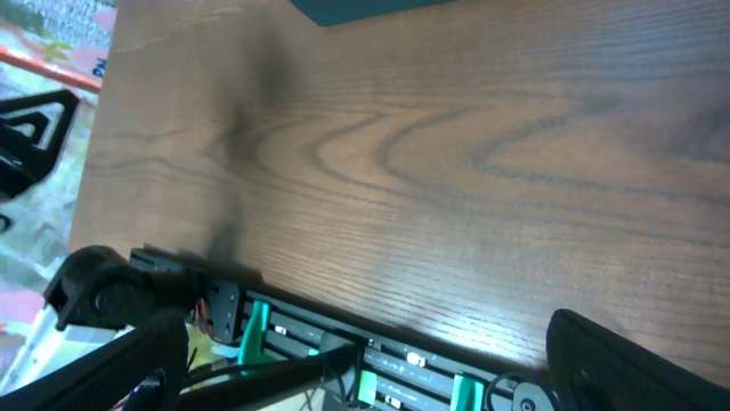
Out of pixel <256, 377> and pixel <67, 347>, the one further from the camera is pixel <67, 347>.
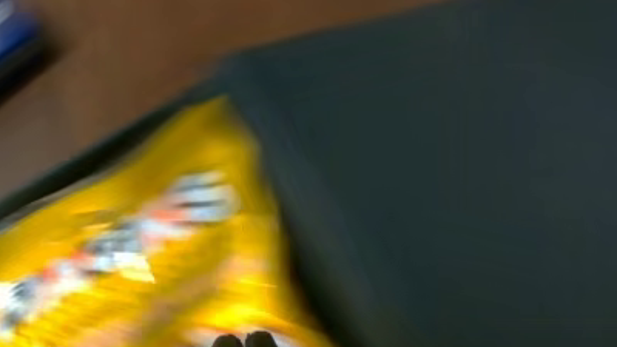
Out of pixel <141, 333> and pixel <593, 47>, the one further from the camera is pixel <593, 47>.
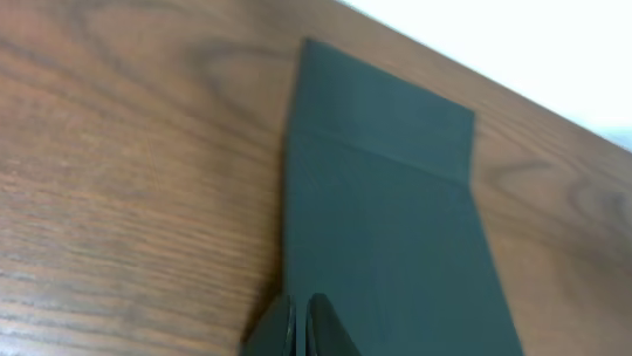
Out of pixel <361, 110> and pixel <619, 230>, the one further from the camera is pixel <619, 230>.
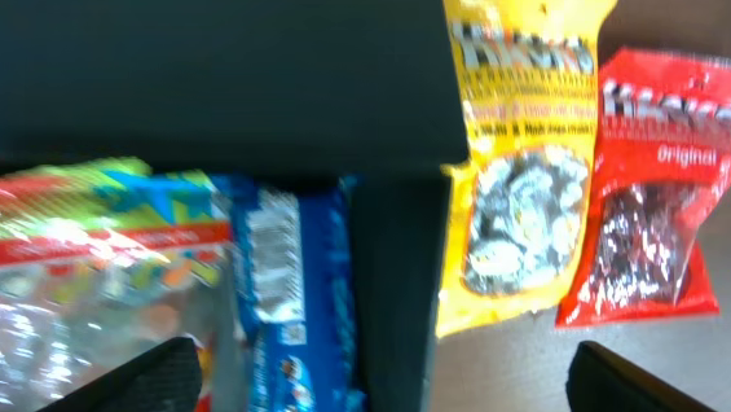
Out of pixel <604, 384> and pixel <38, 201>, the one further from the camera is pixel <38, 201>.
